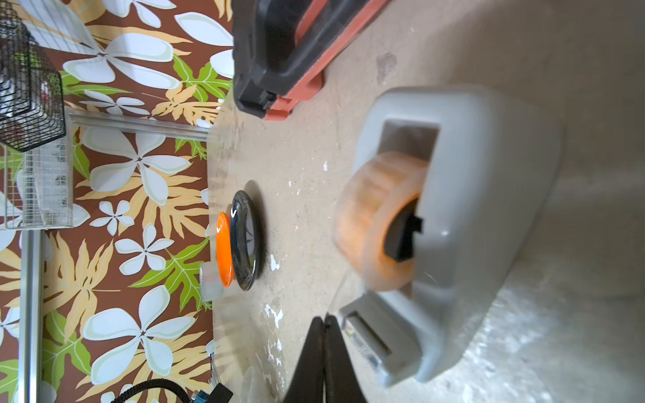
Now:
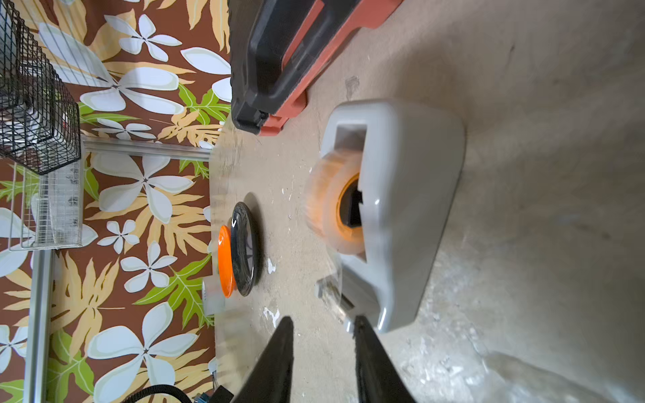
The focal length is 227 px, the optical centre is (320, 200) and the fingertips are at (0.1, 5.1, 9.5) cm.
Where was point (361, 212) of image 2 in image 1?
[417, 243]
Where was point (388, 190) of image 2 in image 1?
[463, 221]
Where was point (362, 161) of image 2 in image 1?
[427, 177]
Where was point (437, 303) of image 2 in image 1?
[492, 349]
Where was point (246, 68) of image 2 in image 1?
[252, 37]
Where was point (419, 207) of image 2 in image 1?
[495, 240]
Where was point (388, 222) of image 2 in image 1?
[455, 260]
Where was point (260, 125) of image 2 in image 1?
[266, 107]
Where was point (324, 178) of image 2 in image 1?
[368, 196]
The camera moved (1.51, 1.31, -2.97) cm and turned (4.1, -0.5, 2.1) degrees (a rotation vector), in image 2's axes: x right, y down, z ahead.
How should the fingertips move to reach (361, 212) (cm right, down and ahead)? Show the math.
In image 1: (417, 243)
Lens distortion: small
Corrected for the turn = (417, 243) rotated by (-4.1, 0.5, -2.1) degrees = (423, 257)
Parallax in x = 423 - 361 = 62 px
Pixels from centre = 423 - 320 = 103 px
Depth = (focal length * move right - pixels from centre * move ahead) / parallax = (227 * 1.51 - 103 * (-2.97)) / 62 = (342.77 - (-305.91)) / 62 = 648.68 / 62 = 10.5 cm
Right of the camera = (x - centre x) * depth / focal length = (361 - 320) * 10.5 / 227 = 1.9 cm
Down from the camera = (y - centre y) * depth / focal length = (212 - 200) * 10.5 / 227 = 0.6 cm
From the fingertips = (right, down, depth) - fingertips = (1.9, 0.6, 10.5) - (0.1, 5.1, 9.5) = (1.8, -4.5, 1.0) cm
Between the fingers? no
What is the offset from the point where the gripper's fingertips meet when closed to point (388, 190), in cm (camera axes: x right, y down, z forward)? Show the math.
In image 1: (463, 221)
Lens distortion: small
Corrected for the turn = (463, 221) rotated by (-4.1, 0.5, -2.1) degrees = (468, 232)
Parallax in x = 468 - 388 = 80 px
Pixels from centre = 468 - 320 = 148 px
Depth = (focal length * move right - pixels from centre * move ahead) / parallax = (227 * 1.51 - 148 * (-2.97)) / 80 = (342.77 - (-439.56)) / 80 = 782.33 / 80 = 9.8 cm
Right of the camera = (x - centre x) * depth / focal length = (388 - 320) * 9.8 / 227 = 2.9 cm
Down from the camera = (y - centre y) * depth / focal length = (190 - 200) * 9.8 / 227 = -0.4 cm
From the fingertips = (right, down, depth) - fingertips = (2.9, -0.4, 9.8) - (0.1, 5.1, 9.5) = (2.8, -5.5, 0.3) cm
Between the fingers? no
